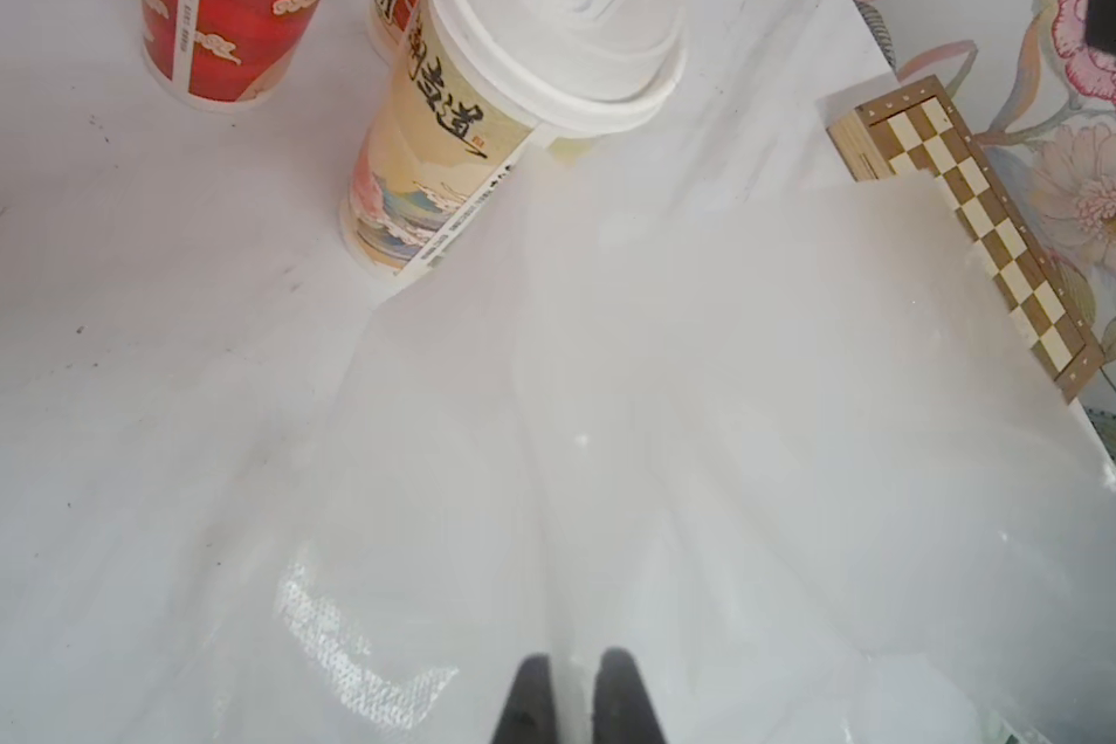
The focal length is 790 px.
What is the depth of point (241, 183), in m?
0.343
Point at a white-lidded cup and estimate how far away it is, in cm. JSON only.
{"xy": [549, 21], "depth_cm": 21.6}
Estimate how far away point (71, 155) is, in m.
0.313
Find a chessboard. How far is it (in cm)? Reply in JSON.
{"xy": [900, 133], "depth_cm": 57.1}
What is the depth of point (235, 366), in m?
0.314
